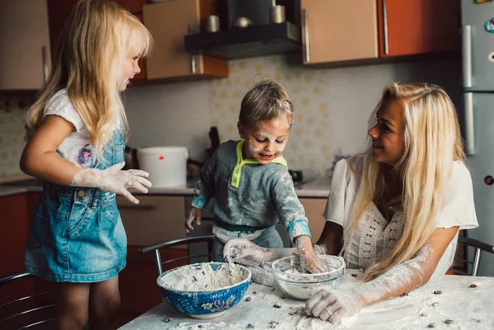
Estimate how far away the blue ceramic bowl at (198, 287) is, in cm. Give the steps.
Edge pixels: (157, 281), (251, 281)
True size: about 18.1 cm
Size in the image = 251 - 157 = 94 px
Focal length: about 500 px
Distance from the camera = focal length * true size / size in the image = 500 * 18.1 / 94 = 96.3 cm
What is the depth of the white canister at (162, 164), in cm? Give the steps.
Edge pixels: (136, 156), (188, 156)
True size: about 30.3 cm
Size in the image = 188 - 136 = 52 px
Distance from the camera = focal length * true size / size in the image = 500 * 30.3 / 52 = 291.3 cm
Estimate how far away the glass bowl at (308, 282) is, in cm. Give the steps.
Edge pixels: (272, 273), (344, 273)
True size: about 15.5 cm
Size in the image = 344 - 272 = 72 px
Distance from the camera = focal length * true size / size in the image = 500 * 15.5 / 72 = 107.6 cm
